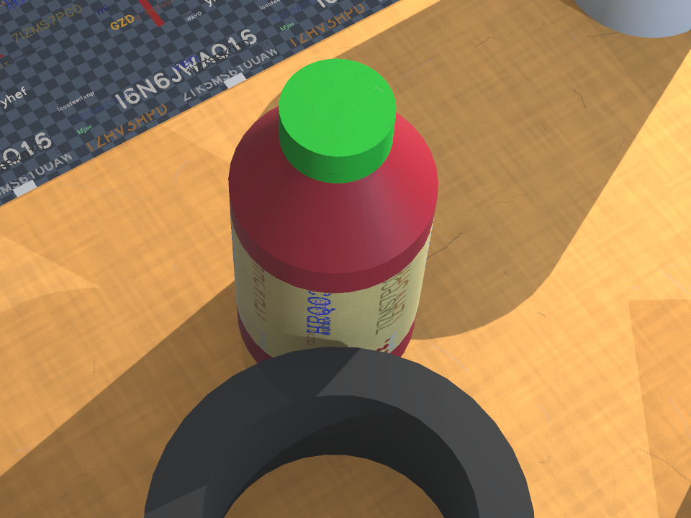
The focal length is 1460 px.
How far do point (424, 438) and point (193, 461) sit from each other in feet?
0.218

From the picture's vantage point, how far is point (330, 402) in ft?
1.364

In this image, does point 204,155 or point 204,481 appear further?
point 204,155

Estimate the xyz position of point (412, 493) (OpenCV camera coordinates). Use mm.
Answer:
(21, 72, 448)

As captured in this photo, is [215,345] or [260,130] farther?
[215,345]

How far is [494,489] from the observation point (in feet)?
1.311

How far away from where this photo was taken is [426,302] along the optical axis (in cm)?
47.9

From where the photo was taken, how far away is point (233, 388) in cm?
41.1

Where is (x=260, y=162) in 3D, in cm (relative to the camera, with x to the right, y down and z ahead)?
(-2.3, -2.6, 39.0)

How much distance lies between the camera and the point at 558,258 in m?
0.489

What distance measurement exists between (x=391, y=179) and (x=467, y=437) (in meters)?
0.077

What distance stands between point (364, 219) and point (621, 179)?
151 mm

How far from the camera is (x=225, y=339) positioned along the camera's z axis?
471 millimetres

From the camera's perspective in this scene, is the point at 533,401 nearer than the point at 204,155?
Yes

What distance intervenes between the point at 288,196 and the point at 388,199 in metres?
0.026

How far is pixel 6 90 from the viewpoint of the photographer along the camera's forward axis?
1.479m

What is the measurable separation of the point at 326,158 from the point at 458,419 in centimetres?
9.0

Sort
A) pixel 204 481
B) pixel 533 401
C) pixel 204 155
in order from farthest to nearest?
pixel 204 155, pixel 533 401, pixel 204 481

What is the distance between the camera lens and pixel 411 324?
45.6cm

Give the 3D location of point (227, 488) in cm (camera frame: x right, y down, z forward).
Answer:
(-3.5, 6.7, 42.8)

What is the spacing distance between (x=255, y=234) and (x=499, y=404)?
114 millimetres

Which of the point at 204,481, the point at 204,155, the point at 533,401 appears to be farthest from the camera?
the point at 204,155

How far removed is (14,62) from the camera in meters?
1.495
